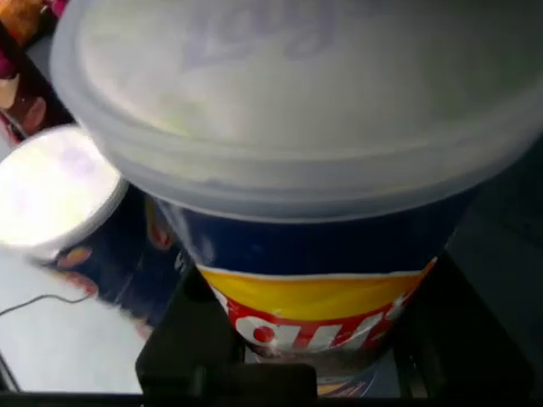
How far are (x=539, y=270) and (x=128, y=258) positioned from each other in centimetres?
33.8

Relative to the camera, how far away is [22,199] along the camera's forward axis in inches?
6.20

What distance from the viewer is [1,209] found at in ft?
0.520

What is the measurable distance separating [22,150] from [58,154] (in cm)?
2.2

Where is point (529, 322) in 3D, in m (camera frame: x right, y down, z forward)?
(0.212, 0.098, 0.296)

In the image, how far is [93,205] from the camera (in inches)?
5.78

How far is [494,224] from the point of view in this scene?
0.348 metres

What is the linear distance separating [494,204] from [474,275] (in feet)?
0.238

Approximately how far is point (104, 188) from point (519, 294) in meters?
0.333

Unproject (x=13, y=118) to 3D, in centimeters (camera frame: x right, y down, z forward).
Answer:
(-31.5, -10.4, 45.6)

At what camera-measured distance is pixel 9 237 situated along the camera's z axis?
0.490 ft

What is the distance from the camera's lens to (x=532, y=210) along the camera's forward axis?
0.315m

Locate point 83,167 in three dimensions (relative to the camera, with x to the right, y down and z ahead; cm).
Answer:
(-8.0, -1.5, 15.8)

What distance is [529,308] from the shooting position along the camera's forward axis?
0.302 metres

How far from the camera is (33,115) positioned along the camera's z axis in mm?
458

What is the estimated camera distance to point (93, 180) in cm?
15.4
